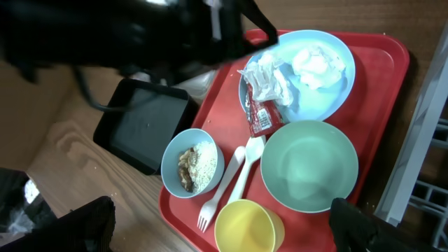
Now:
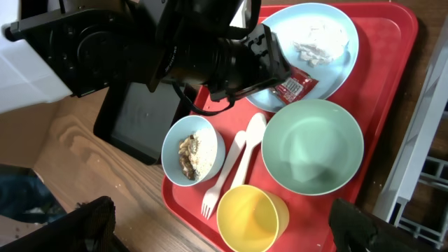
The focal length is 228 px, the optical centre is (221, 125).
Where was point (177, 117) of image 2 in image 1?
[179, 130]
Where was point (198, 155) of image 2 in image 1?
[197, 167]
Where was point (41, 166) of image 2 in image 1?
[35, 170]
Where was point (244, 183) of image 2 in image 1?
[242, 197]
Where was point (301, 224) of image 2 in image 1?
[296, 240]
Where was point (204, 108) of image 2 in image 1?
[205, 123]
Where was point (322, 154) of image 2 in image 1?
[318, 173]
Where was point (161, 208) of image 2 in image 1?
[156, 219]
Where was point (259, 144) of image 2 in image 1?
[258, 160]
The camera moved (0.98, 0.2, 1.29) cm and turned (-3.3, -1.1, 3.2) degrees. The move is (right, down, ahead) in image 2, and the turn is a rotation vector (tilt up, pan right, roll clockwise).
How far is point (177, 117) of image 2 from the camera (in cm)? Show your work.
Same point in image 1: (179, 130)
Lens distortion: small
With the camera's turn undone = (179, 130) rotated by (3.3, 1.1, -3.2) degrees = (183, 119)
Disparity in x = 183 - 177 = 6 px, too small to triangulate
Estimated depth: about 43.5 cm
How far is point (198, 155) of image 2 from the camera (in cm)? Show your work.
Same point in image 1: (197, 167)
Lens distortion: small
With the camera's turn undone = (197, 167) rotated by (3.3, 1.1, -3.2) degrees = (204, 155)
Disparity in x = 204 - 198 = 6 px, too small to triangulate
Estimated depth: about 39.3 cm
